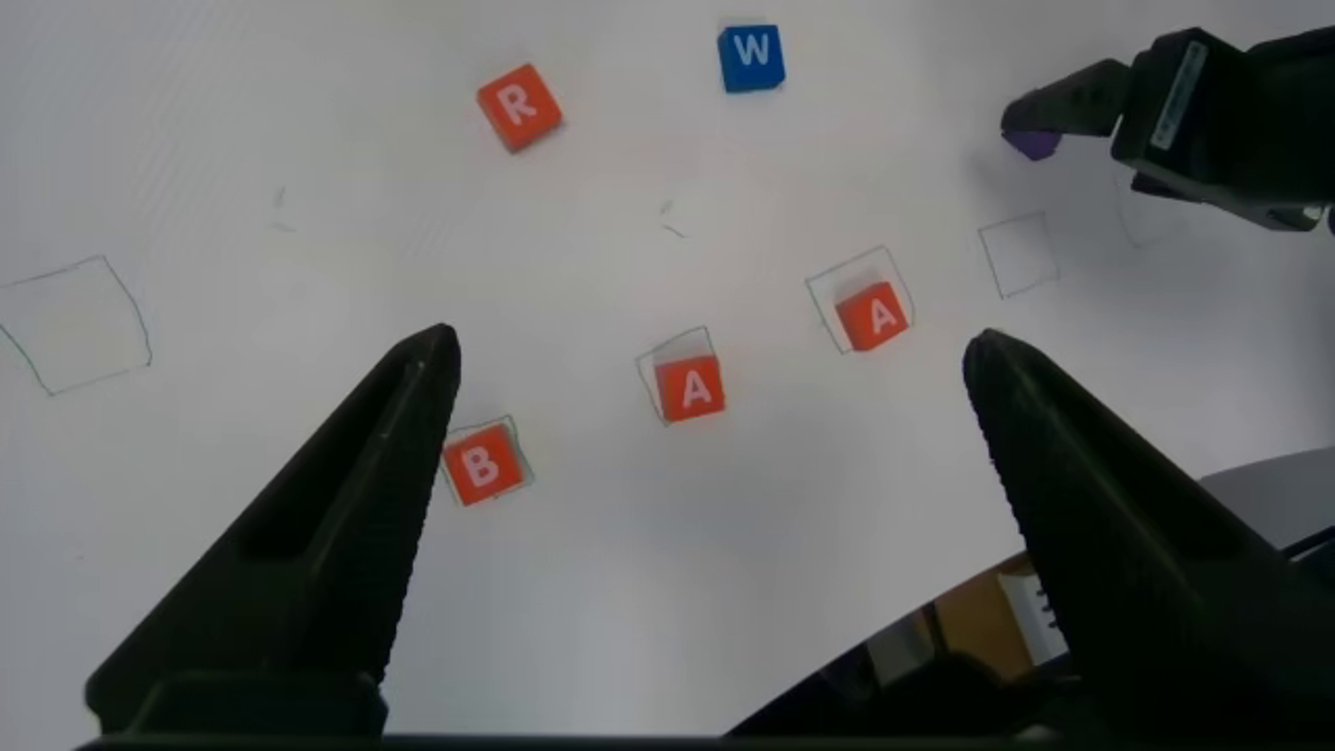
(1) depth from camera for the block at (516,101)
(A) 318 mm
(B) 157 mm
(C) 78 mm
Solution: (A) 318 mm
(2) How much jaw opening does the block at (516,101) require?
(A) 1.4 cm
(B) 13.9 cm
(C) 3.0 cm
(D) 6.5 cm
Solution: (C) 3.0 cm
